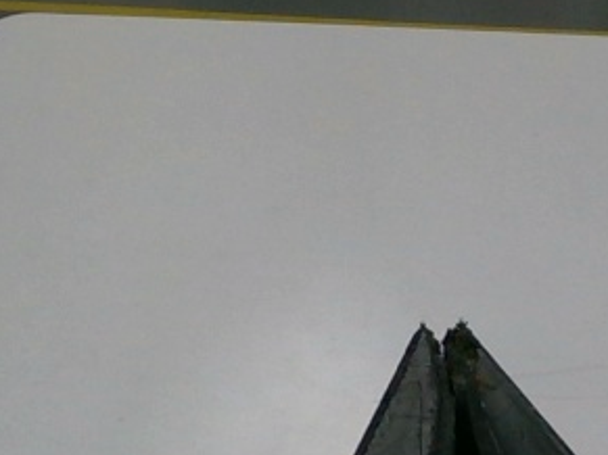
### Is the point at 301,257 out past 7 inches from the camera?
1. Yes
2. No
1. Yes

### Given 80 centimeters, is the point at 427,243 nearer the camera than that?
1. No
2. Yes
2. Yes

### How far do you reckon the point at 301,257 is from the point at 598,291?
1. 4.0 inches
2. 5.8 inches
2. 5.8 inches

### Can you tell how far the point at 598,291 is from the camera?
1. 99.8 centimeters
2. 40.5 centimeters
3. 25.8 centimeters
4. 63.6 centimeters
2. 40.5 centimeters

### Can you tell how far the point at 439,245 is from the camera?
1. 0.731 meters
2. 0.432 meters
2. 0.432 meters

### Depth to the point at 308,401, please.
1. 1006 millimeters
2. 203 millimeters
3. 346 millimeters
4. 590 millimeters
3. 346 millimeters

